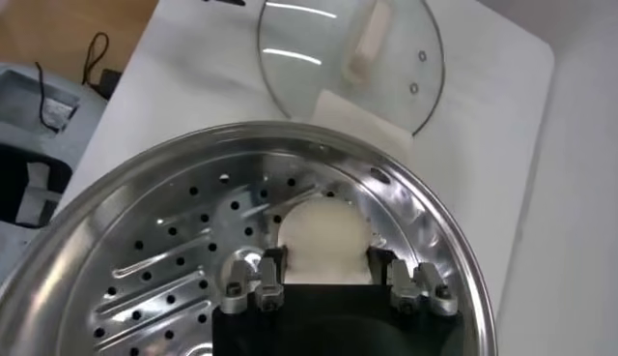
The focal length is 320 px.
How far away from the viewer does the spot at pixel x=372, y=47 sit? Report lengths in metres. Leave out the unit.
0.383
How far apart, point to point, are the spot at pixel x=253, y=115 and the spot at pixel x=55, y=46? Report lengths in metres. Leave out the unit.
1.042
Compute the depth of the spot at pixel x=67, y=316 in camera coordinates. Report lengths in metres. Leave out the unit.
0.204
